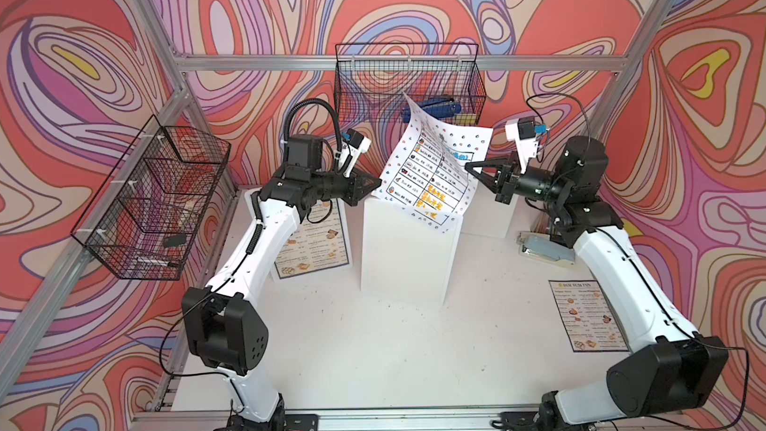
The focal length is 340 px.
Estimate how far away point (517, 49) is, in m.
0.912
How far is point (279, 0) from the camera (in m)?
0.821
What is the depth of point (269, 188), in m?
0.591
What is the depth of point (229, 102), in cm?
101.3
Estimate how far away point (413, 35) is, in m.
0.896
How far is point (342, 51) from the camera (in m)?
0.913
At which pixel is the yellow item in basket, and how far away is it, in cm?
(463, 117), 85.6 cm
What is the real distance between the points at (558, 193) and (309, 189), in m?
0.440
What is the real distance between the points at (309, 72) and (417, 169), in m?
0.447
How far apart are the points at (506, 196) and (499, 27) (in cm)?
51.7
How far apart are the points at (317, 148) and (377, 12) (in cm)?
44.0
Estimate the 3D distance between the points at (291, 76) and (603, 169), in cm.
79.8
